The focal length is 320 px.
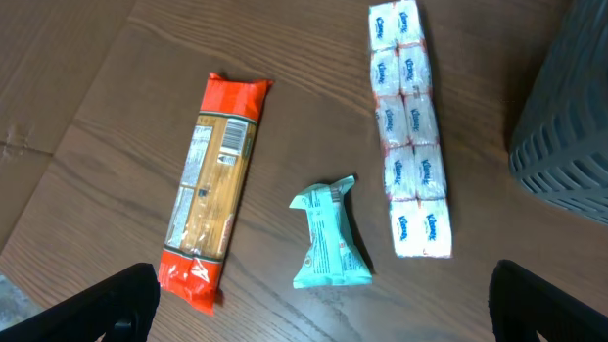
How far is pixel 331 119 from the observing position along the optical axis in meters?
0.410

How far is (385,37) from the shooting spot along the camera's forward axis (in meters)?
0.336

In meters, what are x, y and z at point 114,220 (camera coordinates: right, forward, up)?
(-0.280, 0.466, -0.074)

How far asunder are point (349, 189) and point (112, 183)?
0.357 meters

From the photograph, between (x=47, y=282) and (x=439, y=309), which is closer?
(x=439, y=309)

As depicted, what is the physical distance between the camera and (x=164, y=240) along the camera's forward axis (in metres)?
0.440

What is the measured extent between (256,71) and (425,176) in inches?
10.97

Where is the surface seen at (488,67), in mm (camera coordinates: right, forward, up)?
(219, 374, 123)

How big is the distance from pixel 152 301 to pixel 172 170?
15.21 inches

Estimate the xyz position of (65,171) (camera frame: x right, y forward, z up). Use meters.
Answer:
(-0.384, 0.506, -0.002)

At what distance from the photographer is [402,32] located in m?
0.331

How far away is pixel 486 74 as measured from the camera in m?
0.373

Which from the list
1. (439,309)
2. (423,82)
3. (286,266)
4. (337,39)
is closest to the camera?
(423,82)

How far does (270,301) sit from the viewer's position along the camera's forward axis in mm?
389

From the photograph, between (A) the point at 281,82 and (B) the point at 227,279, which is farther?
(A) the point at 281,82

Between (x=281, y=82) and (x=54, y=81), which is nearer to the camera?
(x=281, y=82)

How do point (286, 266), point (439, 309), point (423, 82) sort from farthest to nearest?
point (286, 266) > point (439, 309) > point (423, 82)

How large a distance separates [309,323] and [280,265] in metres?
0.076

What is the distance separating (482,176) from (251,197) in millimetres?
278

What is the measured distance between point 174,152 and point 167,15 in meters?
0.232

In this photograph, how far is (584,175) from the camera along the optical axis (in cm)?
19.1

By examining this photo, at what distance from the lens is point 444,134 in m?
0.373

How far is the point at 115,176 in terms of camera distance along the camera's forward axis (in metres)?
0.479
